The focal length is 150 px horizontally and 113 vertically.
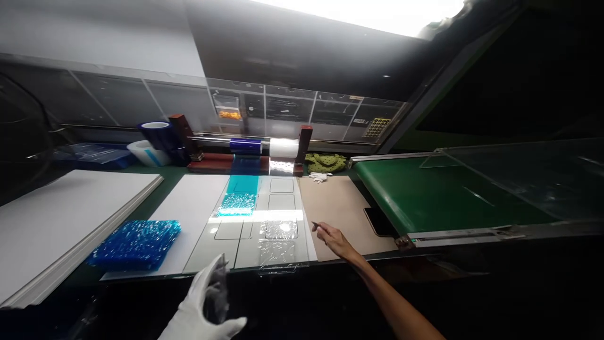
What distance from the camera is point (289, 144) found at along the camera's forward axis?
0.677 meters

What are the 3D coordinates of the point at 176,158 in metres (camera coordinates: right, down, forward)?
(-0.637, -0.075, 0.754)

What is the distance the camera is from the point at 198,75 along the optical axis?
549 mm

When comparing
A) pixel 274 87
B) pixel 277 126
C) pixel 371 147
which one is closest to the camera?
pixel 274 87

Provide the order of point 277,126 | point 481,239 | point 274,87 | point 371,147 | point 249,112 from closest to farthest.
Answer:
point 481,239, point 274,87, point 249,112, point 277,126, point 371,147

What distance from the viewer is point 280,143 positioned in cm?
66.9

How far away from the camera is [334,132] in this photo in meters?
0.799

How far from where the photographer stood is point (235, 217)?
0.553 meters

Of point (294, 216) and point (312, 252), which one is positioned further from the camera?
point (294, 216)

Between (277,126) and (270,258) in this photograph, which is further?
(277,126)

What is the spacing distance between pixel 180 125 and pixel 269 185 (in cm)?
49.0

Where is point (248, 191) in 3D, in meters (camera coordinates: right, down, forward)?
(-0.230, 0.132, 0.661)

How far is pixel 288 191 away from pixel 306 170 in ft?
0.705

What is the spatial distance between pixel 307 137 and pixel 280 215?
453mm

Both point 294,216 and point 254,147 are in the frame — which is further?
point 254,147

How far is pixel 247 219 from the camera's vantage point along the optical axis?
0.554 metres

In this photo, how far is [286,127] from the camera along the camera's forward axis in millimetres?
838

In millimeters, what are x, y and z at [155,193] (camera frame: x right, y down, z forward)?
(-605, 130, 612)

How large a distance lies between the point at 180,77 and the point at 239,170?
513 millimetres

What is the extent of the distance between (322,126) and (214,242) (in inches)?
31.00

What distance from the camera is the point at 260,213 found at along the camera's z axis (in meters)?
0.582

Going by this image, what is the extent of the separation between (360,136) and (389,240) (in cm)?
68.2

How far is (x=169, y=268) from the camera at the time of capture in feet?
1.324
